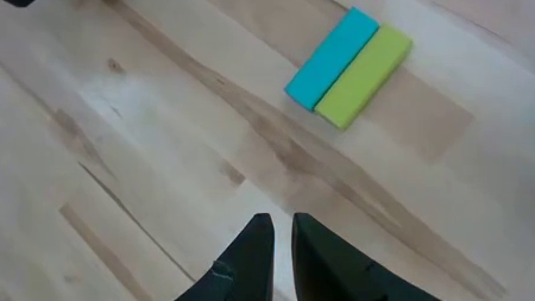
The direction the yellow-green block at column 382, row 55 must move sideways to be horizontally centred in the image is left.
In the camera's frame, moving the cyan-blue block at column 347, row 38 to where the yellow-green block at column 382, row 55 is takes 0.022 metres to the right, 0.014 metres down and 0.007 metres back.
